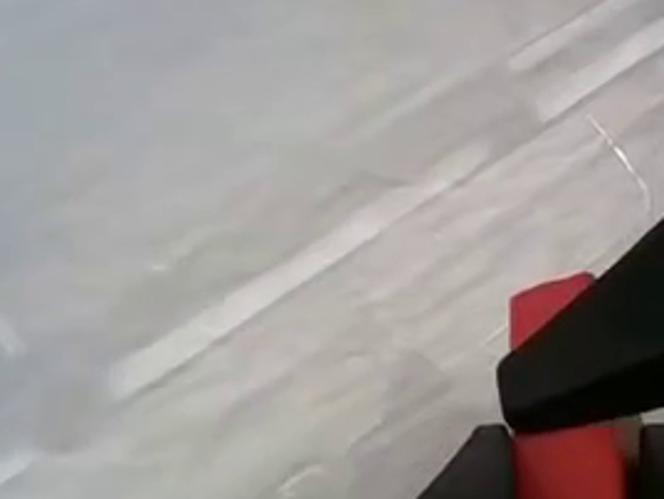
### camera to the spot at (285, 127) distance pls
10.7 in

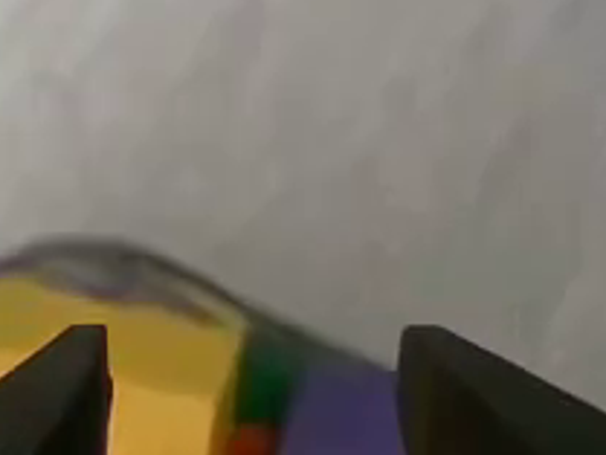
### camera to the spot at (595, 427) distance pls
3.2 in

